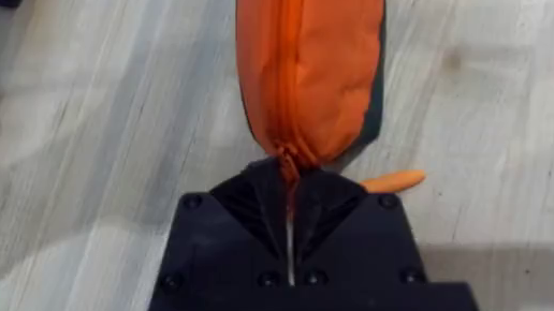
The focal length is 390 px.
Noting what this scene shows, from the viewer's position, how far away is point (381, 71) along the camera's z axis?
0.769ft

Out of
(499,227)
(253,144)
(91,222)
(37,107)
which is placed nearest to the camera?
(499,227)

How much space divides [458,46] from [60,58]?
0.911 feet

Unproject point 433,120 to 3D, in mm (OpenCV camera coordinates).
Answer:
(90, -20, 223)

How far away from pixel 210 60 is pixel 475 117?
0.168 meters

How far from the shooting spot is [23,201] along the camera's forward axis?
0.290 meters

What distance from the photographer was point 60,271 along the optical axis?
275mm

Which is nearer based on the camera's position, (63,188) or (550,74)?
(550,74)

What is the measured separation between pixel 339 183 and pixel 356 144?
0.270 ft

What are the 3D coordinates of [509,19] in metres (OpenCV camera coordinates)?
(0.133, -0.078, 0.219)

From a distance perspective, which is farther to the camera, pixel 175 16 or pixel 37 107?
pixel 37 107

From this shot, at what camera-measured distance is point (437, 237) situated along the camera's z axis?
216mm

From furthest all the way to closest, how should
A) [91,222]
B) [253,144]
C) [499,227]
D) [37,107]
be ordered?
[37,107], [91,222], [253,144], [499,227]

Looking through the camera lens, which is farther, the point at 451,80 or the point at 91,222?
the point at 91,222

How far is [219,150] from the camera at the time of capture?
255 mm

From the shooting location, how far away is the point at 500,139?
213 mm

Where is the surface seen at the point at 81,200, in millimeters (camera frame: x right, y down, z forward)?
(-136, 31, 277)

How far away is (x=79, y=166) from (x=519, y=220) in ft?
0.915

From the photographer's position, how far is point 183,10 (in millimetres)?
274

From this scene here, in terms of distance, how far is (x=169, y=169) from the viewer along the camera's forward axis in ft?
0.862

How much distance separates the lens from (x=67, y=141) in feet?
0.939

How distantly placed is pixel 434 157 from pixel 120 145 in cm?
20.4

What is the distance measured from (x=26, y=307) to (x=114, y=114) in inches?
5.77
